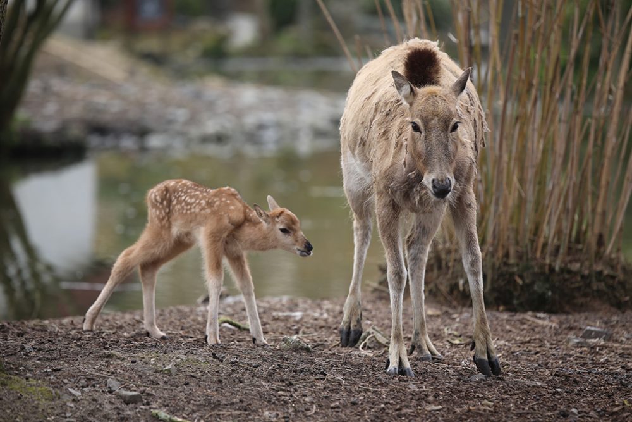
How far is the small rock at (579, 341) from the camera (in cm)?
1164.1
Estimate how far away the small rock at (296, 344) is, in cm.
1053.1
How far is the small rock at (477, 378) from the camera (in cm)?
965.6
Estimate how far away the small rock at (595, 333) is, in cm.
1193.7
